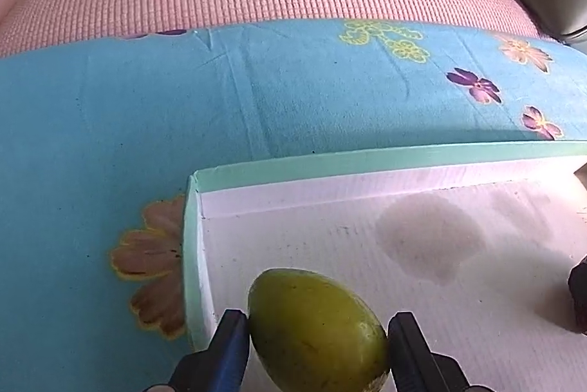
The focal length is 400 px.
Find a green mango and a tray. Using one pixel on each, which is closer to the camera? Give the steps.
Green mango: at (319, 342), depth ≈ 10.4 cm
Tray: at (473, 237), depth ≈ 19.4 cm
Compare the depths: 10.4 < 19.4
Answer: green mango
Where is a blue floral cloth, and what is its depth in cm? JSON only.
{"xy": [15, 190], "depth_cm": 17.2}
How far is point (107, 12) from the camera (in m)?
0.302
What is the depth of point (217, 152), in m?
0.209
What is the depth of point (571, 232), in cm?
20.8
